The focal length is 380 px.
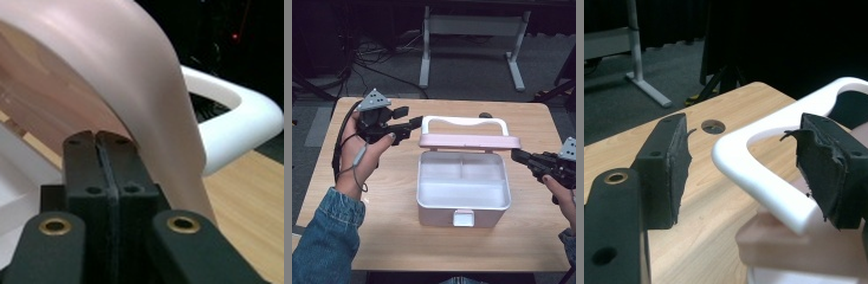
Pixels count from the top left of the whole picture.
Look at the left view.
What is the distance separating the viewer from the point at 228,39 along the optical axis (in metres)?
2.08

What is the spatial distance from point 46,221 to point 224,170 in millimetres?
459

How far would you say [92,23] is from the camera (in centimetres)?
8.9

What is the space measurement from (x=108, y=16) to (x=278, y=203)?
0.42 m

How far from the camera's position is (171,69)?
99mm

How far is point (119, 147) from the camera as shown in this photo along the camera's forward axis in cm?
10.0

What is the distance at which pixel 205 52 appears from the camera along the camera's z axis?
195.6cm

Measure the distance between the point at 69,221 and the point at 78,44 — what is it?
4.0 cm

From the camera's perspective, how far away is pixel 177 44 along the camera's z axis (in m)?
1.70

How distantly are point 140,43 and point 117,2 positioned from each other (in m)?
0.01

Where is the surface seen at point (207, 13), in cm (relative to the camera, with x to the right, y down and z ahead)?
(29.0, -59.6, 185.4)

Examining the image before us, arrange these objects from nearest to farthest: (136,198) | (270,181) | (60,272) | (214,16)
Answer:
(60,272)
(136,198)
(270,181)
(214,16)

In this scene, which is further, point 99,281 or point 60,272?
point 99,281

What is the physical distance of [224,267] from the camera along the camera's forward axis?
6.2 cm

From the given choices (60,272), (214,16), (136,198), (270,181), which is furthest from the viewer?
(214,16)

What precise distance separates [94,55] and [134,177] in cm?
2.9

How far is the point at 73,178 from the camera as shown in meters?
0.08

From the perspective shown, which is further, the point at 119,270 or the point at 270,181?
the point at 270,181

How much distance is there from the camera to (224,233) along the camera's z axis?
1.362 feet

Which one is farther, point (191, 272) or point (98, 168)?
point (98, 168)

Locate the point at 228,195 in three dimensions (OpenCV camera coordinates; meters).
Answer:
(0.095, 0.060, 0.469)

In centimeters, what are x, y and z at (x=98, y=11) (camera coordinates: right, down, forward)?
(-1.1, -3.1, 9.0)

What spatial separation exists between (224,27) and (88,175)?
2.07 meters
